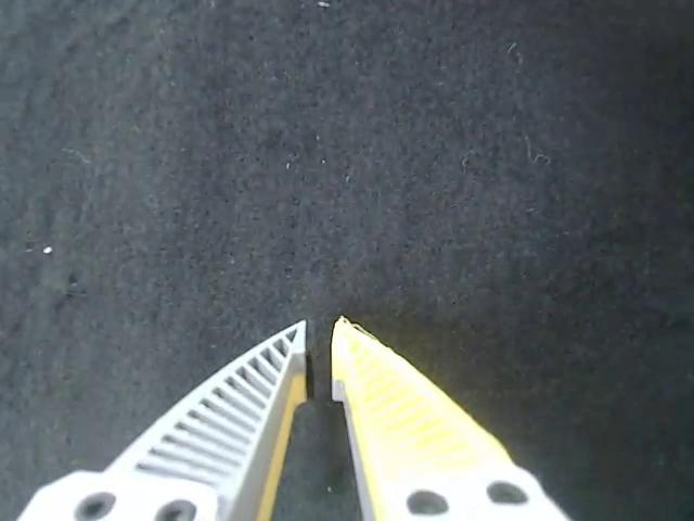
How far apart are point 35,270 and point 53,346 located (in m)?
0.023

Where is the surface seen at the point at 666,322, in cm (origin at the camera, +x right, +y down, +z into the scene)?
(8.3, 1.7, 12.4)

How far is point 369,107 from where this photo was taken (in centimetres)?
13.7

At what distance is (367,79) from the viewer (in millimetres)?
138

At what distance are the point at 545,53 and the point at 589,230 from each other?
0.049m

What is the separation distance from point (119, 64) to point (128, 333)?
0.261 ft

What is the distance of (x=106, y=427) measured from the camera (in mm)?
139

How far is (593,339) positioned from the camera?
12.6 cm

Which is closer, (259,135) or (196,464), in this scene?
(196,464)

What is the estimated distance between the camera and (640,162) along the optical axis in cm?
12.8

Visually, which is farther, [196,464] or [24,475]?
[24,475]

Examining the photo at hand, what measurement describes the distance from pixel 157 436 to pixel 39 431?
81mm

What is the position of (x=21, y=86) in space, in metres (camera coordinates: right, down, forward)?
(-0.096, -0.052, 0.152)

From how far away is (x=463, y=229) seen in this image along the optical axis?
0.432 ft

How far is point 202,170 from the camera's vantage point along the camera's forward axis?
14.2 centimetres

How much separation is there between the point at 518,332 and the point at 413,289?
0.095 ft

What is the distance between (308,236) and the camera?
0.448ft

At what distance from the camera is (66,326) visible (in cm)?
14.3

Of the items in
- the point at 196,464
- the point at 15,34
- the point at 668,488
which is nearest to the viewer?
the point at 196,464

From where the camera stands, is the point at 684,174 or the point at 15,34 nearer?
the point at 684,174

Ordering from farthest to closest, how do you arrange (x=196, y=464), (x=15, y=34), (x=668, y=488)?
(x=15, y=34), (x=668, y=488), (x=196, y=464)

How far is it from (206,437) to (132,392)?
0.065 metres

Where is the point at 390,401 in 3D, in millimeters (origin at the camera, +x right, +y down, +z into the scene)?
(11, 28, 95)
